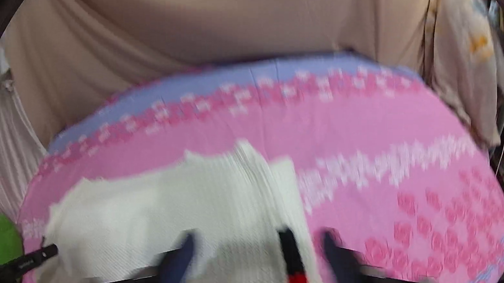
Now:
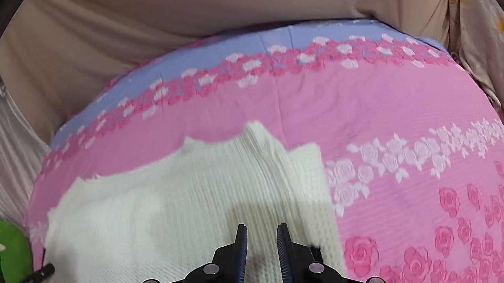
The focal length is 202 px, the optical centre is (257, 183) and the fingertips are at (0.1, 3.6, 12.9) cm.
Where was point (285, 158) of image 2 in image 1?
[267, 170]
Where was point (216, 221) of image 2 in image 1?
[212, 217]
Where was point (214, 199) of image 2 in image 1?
[209, 199]
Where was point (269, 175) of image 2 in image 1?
[255, 182]
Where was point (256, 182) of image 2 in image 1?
[245, 188]
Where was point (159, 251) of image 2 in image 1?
[160, 241]
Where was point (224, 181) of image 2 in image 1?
[217, 185]
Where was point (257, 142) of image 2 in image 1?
[246, 158]
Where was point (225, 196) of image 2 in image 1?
[218, 196]
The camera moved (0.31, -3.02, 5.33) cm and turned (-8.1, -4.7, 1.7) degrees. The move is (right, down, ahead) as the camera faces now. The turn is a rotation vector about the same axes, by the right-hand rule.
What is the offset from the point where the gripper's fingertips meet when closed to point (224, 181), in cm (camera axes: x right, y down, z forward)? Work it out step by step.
Same point in image 1: (217, 185)
Lens distortion: small
With the camera's turn undone = (217, 185) rotated by (8.1, 4.7, -1.7) degrees = (233, 157)
Disparity in y = 157 - 181 = -24 px
Pixels from centre = 157 - 183 = -26 px
Depth = (focal length * move down - pixels from centre * move ahead) / disparity = (202 * (-3.02) - (-26) * 5.33) / (-24) = (-610.04 - (-138.58)) / (-24) = -471.46 / (-24) = 19.6 cm
Right of the camera = (x - centre x) * depth / focal length = (224 - 257) * 19.6 / 202 = -3.2 cm
Down from the camera = (y - centre y) * depth / focal length = (181 - 183) * 19.6 / 202 = -0.2 cm
From the fingertips = (right, down, depth) - fingertips = (-3.2, -0.2, 19.6) - (0.1, 3.6, 12.9) = (-3.3, -3.8, 6.7) cm
Is that point where the fingertips would close? no
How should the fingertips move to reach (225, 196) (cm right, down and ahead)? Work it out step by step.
Same point in image 1: (218, 196)
Lens distortion: small
With the camera's turn undone = (218, 196) rotated by (8.1, 4.7, -1.7) degrees = (235, 168)
Disparity in y = 168 - 196 = -28 px
Pixels from centre = 168 - 183 = -15 px
Depth = (focal length * move down - pixels from centre * move ahead) / disparity = (202 * (-3.02) - (-15) * 5.33) / (-28) = (-610.04 - (-79.95)) / (-28) = -530.09 / (-28) = 18.9 cm
Right of the camera = (x - centre x) * depth / focal length = (225 - 257) * 18.9 / 202 = -3.0 cm
Down from the camera = (y - centre y) * depth / focal length = (196 - 183) * 18.9 / 202 = 1.2 cm
From the fingertips = (right, down, depth) - fingertips = (-3.0, 1.2, 18.9) - (0.1, 3.6, 12.9) = (-3.1, -2.4, 6.0) cm
Is that point where the fingertips would close? no
